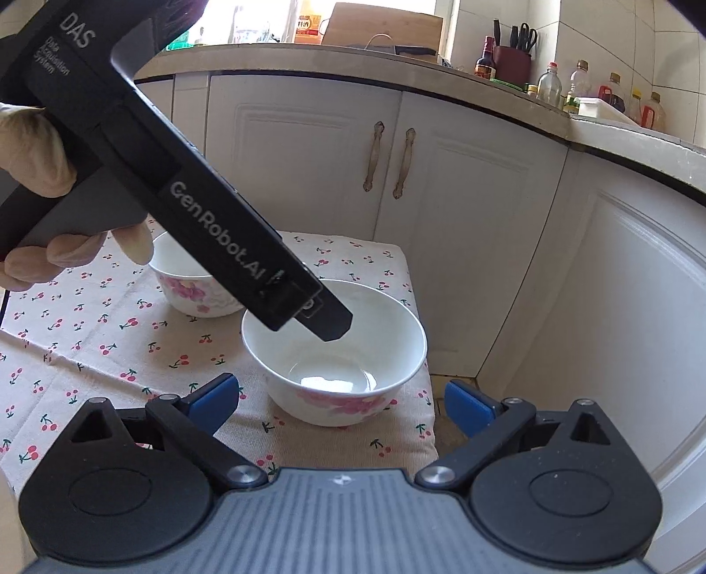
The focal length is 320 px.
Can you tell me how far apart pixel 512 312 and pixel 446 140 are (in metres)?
0.451

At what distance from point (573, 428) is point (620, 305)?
1.618 feet

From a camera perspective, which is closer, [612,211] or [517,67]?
[612,211]

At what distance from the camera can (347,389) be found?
219 millimetres

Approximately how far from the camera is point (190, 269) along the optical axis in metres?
0.295

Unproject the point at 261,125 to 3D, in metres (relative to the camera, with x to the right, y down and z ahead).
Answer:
(-0.156, -0.347, 0.562)

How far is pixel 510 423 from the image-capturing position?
77 mm

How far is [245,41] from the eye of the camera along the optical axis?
49.3 cm

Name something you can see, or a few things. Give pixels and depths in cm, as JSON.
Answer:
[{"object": "knife pot", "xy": [512, 61], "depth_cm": 71.1}, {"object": "stone worktop", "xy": [485, 95], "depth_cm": 45.5}, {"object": "chopping board", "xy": [381, 26], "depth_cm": 73.8}, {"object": "table", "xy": [88, 345], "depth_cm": 20.8}]

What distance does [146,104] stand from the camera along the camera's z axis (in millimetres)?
66

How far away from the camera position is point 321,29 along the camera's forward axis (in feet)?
2.612

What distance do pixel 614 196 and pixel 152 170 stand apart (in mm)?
626

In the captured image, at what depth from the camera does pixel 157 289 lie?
0.286 meters

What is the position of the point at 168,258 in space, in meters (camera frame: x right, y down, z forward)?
(-0.156, -0.040, 0.266)

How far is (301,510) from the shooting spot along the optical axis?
44mm

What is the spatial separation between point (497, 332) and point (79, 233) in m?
0.873

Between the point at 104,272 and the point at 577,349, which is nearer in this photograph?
the point at 104,272

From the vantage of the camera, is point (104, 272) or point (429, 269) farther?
point (429, 269)
